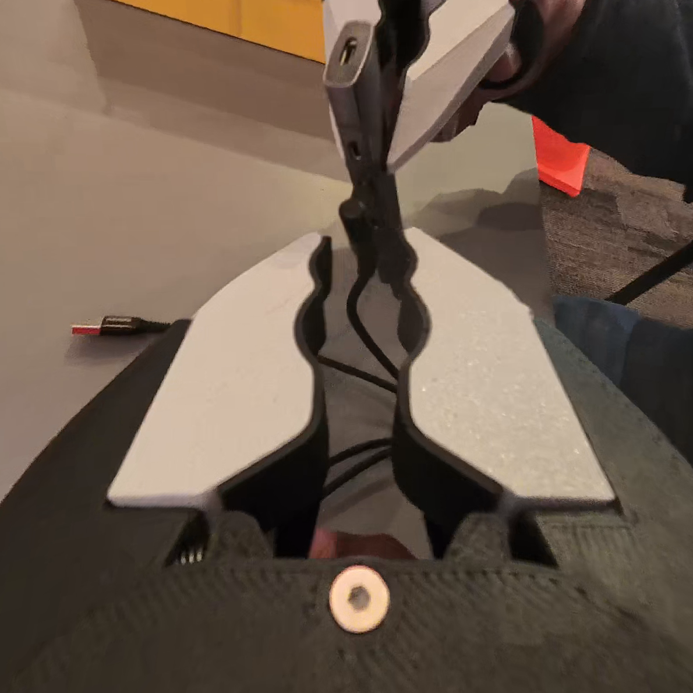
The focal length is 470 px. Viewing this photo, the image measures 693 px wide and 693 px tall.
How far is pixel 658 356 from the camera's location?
353 millimetres

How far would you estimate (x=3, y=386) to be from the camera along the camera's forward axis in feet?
0.746

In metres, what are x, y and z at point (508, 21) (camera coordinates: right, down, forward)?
(0.051, -0.102, 0.131)

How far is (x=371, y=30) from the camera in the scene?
0.335 ft

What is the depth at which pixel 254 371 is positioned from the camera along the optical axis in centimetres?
8.4

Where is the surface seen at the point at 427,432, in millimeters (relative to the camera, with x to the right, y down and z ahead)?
(12, 12, 73)

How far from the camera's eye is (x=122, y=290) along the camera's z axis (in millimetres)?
255

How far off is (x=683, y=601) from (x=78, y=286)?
272mm

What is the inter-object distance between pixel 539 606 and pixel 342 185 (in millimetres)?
299

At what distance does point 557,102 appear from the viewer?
0.269m

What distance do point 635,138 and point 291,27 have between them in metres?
0.262

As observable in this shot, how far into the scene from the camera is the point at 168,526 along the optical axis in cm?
6.5

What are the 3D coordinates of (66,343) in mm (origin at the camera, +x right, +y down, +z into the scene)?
(-138, -4, 240)

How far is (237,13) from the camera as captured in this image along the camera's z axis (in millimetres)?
327

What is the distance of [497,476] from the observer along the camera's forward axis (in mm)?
68
